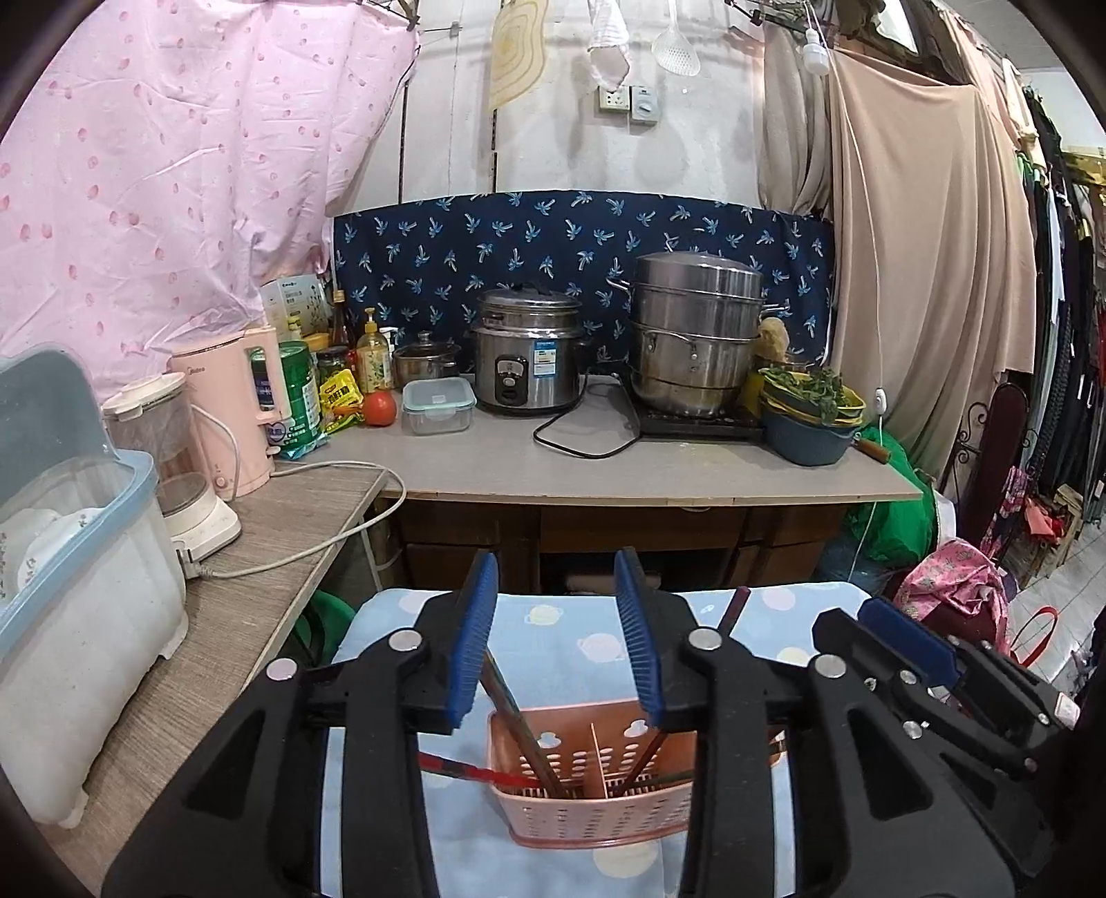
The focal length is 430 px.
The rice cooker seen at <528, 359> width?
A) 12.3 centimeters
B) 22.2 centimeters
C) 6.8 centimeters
B) 22.2 centimeters
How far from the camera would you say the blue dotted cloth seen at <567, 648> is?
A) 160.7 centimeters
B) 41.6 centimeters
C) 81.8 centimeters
B) 41.6 centimeters
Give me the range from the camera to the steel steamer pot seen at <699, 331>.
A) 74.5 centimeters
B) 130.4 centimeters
A) 74.5 centimeters
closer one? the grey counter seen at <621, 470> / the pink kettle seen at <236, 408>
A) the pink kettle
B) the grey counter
A) the pink kettle
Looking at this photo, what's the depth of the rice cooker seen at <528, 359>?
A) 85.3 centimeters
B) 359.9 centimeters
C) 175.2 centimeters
A) 85.3 centimeters
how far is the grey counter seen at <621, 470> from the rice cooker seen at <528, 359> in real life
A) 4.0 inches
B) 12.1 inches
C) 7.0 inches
B) 12.1 inches
